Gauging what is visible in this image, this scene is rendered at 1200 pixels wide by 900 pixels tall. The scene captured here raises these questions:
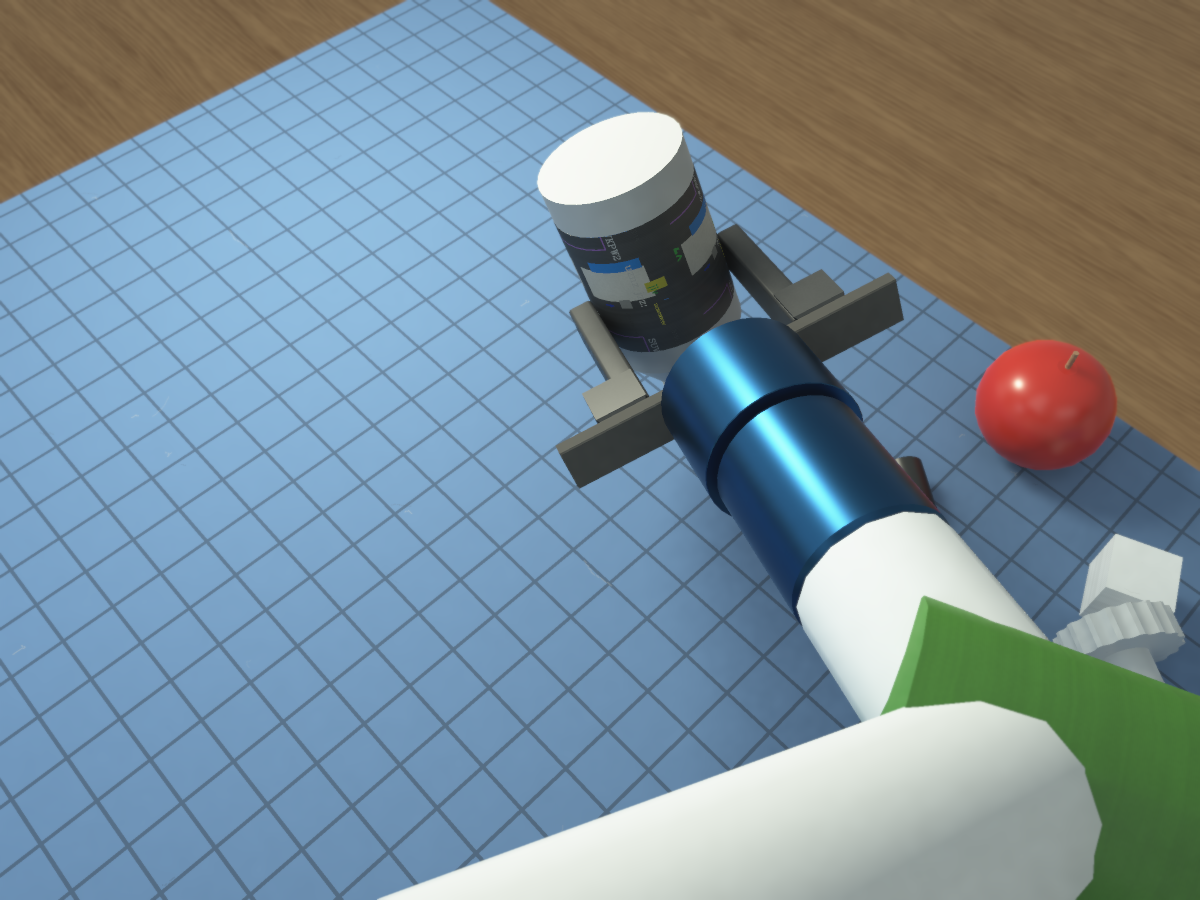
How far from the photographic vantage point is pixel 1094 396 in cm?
47.1

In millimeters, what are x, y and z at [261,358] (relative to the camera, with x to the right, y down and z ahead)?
(-175, -47, 543)

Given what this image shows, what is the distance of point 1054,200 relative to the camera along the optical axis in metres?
1.76

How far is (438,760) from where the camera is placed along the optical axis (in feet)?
1.40

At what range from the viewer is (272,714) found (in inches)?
17.19

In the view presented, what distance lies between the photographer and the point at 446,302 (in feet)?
1.86

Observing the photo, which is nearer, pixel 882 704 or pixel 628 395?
pixel 882 704

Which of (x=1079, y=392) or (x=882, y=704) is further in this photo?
(x=1079, y=392)

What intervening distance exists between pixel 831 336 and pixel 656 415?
69 mm

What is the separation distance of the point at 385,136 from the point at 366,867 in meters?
0.43

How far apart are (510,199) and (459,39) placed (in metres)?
0.16

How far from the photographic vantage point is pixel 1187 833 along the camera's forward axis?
0.701 ft

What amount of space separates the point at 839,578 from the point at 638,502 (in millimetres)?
222

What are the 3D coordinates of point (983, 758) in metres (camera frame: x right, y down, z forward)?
(0.074, 0.060, 0.203)

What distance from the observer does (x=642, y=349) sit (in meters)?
0.43

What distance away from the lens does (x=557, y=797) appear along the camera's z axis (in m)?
0.42

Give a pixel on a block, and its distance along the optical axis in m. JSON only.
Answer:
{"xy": [1130, 576], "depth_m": 0.448}

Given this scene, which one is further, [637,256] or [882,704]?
[637,256]
